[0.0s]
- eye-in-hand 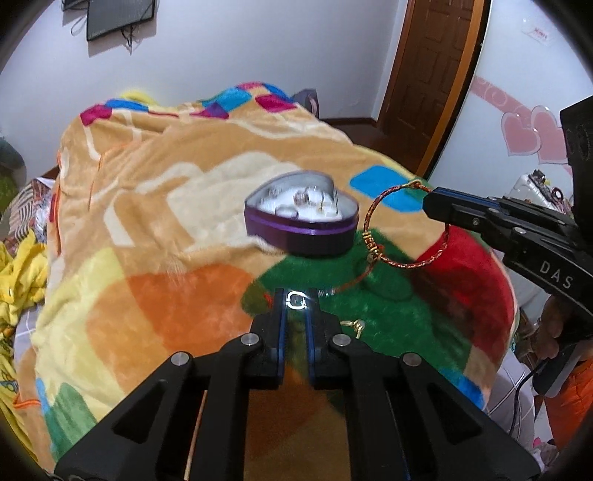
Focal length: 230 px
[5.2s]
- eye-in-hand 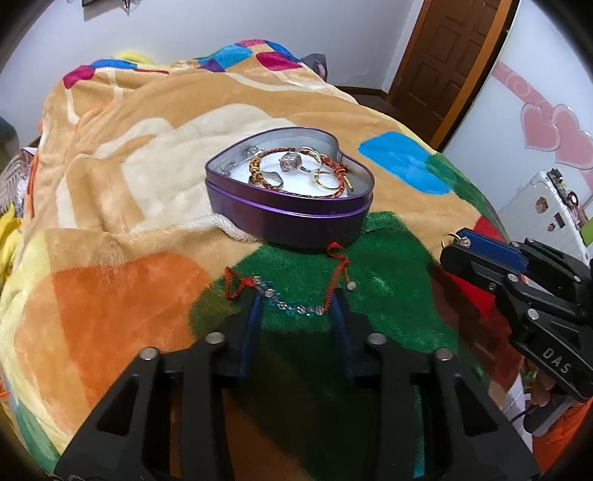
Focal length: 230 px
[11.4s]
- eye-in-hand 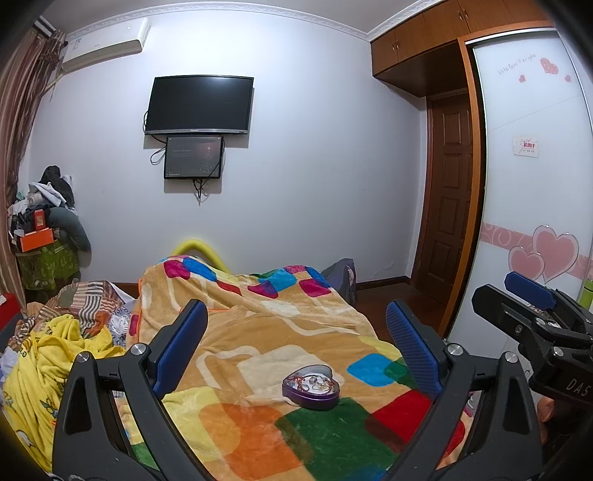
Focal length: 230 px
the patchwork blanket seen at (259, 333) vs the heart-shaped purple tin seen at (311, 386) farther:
The patchwork blanket.
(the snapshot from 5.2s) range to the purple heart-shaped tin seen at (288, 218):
0.113 metres.
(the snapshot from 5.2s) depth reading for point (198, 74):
0.222 metres.
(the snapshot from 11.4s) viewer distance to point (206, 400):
0.269 metres.
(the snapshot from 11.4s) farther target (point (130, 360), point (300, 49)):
Point (300, 49).
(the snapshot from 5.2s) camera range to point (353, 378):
0.063 metres.
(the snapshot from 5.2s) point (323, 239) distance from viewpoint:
0.123 metres.
